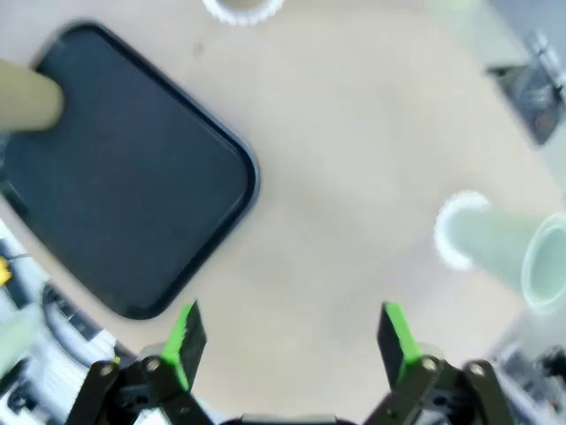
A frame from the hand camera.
The z-distance from the camera to the surface at [223, 244] is 35 centimetres.
Along the camera's viewing axis, the surface at [217, 31] is 30 centimetres out.
The surface at [153, 231] lies at a distance from the surface at [402, 349] of about 31 centimetres.
From the viewpoint of this photo, the surface at [402, 349] is 10 centimetres away.
The camera sees the surface at [86, 192] at a depth of 33 centimetres.
The distance between the lens and the surface at [70, 220] is 34 centimetres.
Seen from the camera, the surface at [309, 102] lies at a depth of 33 centimetres.
From the lens, the surface at [153, 231] is about 34 centimetres away.
